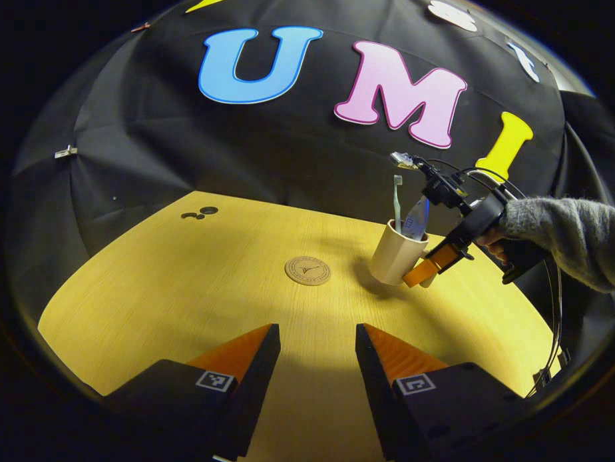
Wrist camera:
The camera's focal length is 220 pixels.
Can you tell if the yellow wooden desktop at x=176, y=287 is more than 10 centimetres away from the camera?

yes

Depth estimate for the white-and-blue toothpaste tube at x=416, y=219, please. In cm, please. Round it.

32 centimetres

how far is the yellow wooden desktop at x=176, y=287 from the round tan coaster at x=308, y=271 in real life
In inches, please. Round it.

10 inches

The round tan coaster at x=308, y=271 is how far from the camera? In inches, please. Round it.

16 inches

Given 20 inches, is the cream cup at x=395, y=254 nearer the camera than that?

yes

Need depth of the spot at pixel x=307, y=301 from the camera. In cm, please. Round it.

34 centimetres

